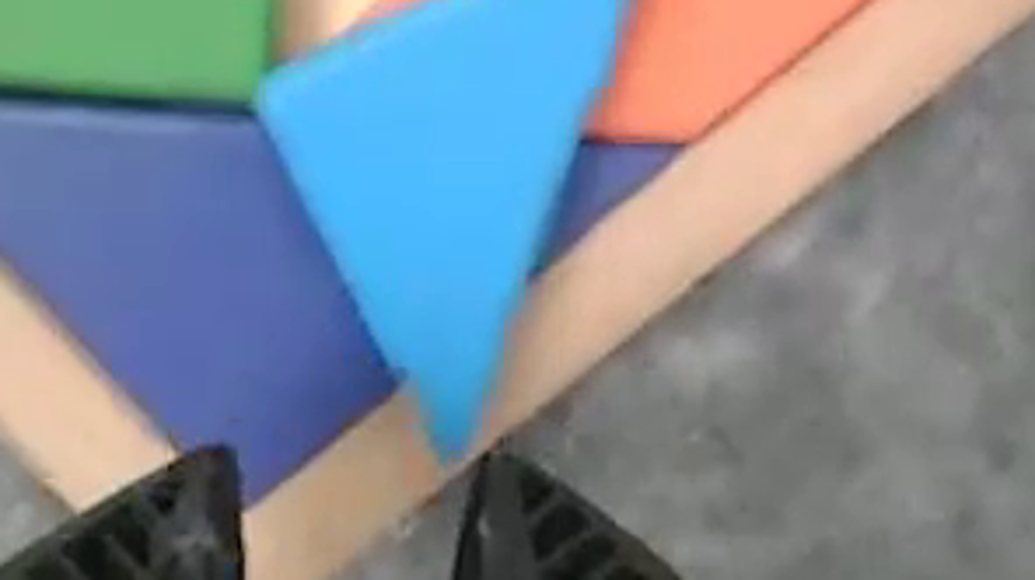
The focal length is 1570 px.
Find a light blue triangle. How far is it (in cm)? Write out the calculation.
Pixel: (424, 131)
Endpoints: (282, 70), (564, 174)
Span in pixels = sqrt((564 - 282)**2 + (174 - 70)**2) = 301 px
Real span ~ 2.4 cm
Depth = focal length * real span / span in pixels = 1570 * 2.4 / 301 = 12.5 cm
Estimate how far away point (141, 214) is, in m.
0.13
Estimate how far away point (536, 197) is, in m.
0.13
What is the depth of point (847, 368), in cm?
14.6
